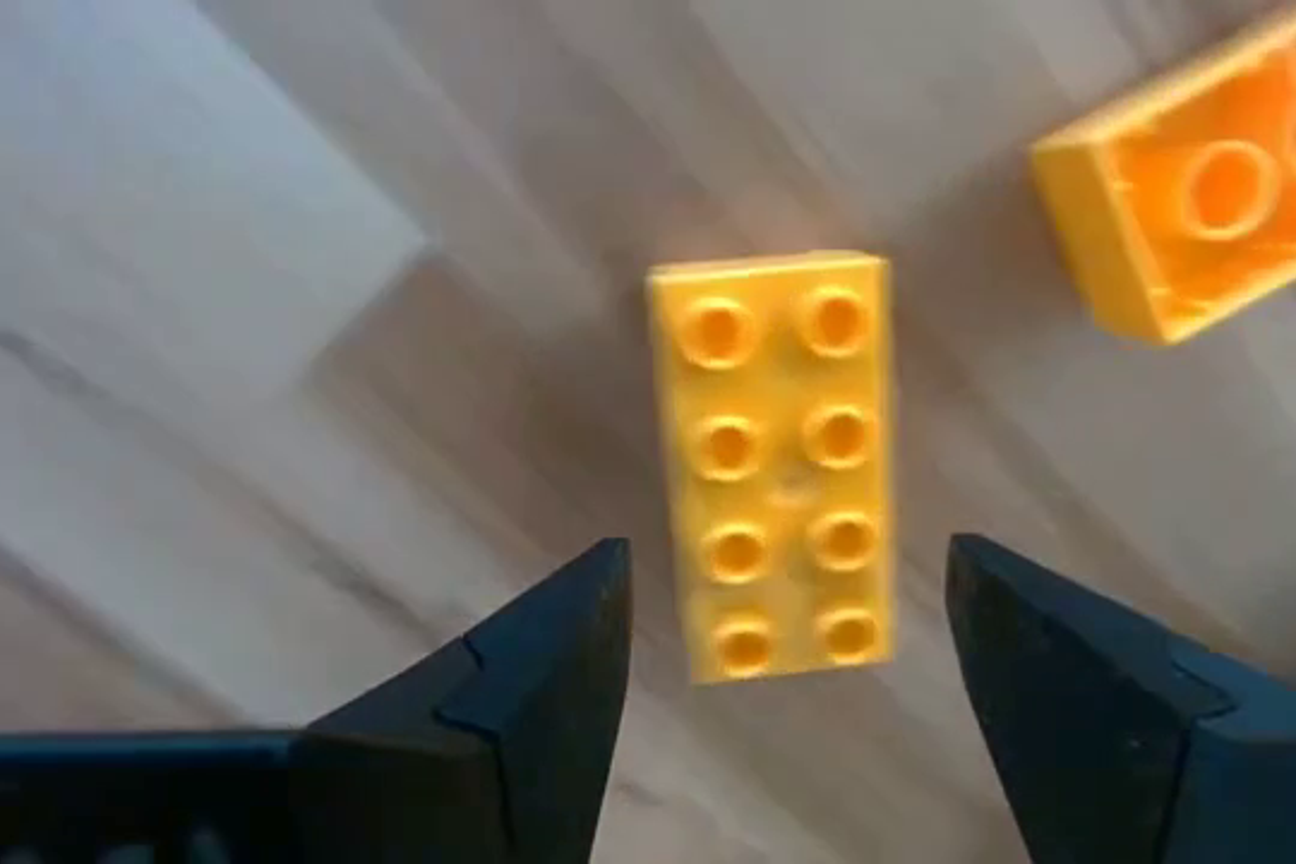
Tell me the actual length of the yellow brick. 60 millimetres
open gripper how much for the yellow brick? 31 millimetres
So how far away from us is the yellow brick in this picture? 108 millimetres
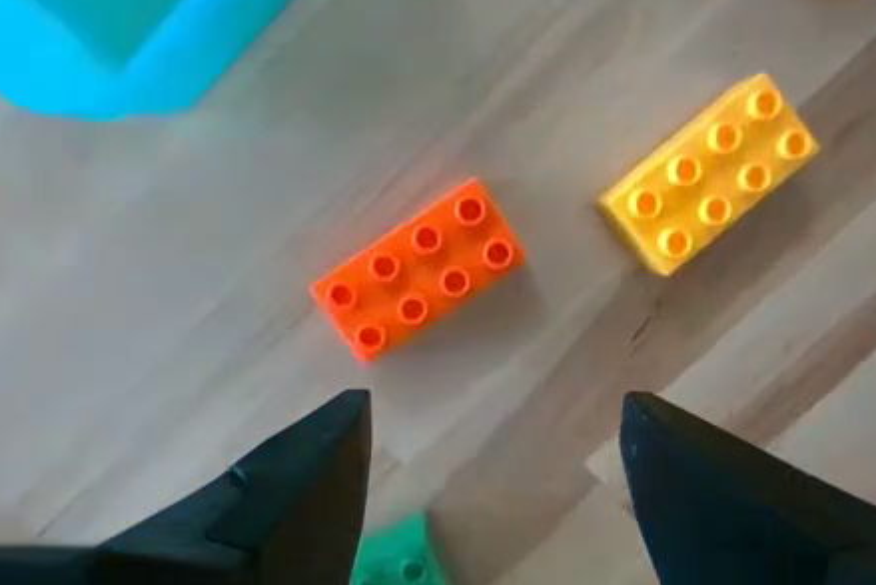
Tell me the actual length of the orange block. 64 millimetres
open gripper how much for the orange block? 31 millimetres
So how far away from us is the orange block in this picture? 206 millimetres
